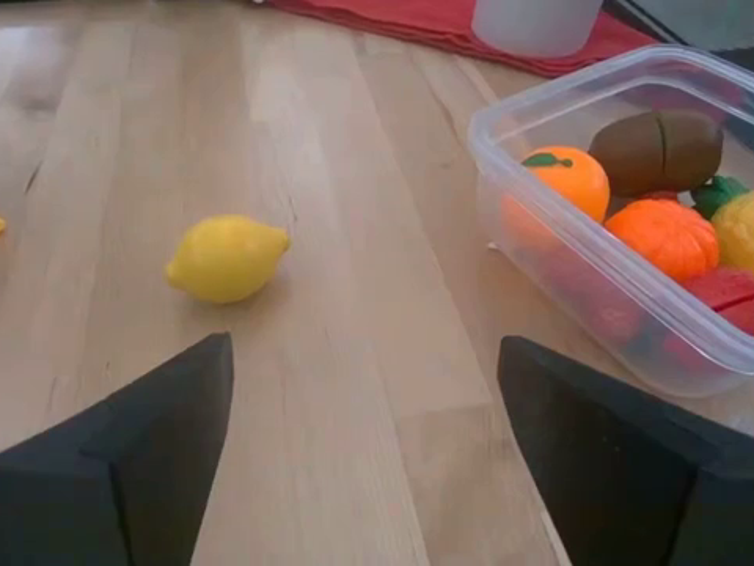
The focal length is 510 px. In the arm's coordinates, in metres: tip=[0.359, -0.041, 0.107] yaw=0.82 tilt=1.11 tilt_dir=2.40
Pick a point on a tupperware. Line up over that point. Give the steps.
Tupperware: pixel (682, 348)
Spot straight below the gripper: (357, 537)
Error right in the image ≈ 0.130 m
Error up in the image ≈ 0.056 m
Image right, in the arm's axes = (cos(yaw), sin(yaw)) = (cos(0.82), sin(0.82)) = (0.682, 0.731)
Image up, in the arm's axes = (-sin(yaw), cos(yaw)) = (-0.731, 0.682)
Move = error right × image right + error up × image up = 0.130 × (0.682, 0.731) + 0.056 × (-0.731, 0.682) = (0.048, 0.133) m
Goal = tip + move = (0.359, -0.041) + (0.048, 0.133) = (0.407, 0.092) m
Distance to move = √(0.048² + 0.133²) = 0.141 m
Lined up before moving (within 0.02 m)? 0.141 ≥ 0.02, so no
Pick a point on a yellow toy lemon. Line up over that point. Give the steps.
Yellow toy lemon: pixel (222, 266)
Spot straight below the gripper: (357, 537)
Error right in the image ≈ -0.061 m
Error up in the image ≈ 0.109 m
Image right, in the arm's axes = (cos(yaw), sin(yaw)) = (cos(0.82), sin(0.82)) = (0.682, 0.731)
Image up, in the arm's axes = (-sin(yaw), cos(yaw)) = (-0.731, 0.682)
Move = error right × image right + error up × image up = -0.061 × (0.682, 0.731) + 0.109 × (-0.731, 0.682) = (-0.121, 0.030) m
Goal = tip + move = (0.359, -0.041) + (-0.121, 0.030) = (0.238, -0.011) m
Distance to move = √((-0.121)² + 0.030²) = 0.125 m
Lined up before moving (within 0.02 m)? 0.125 ≥ 0.02, so no
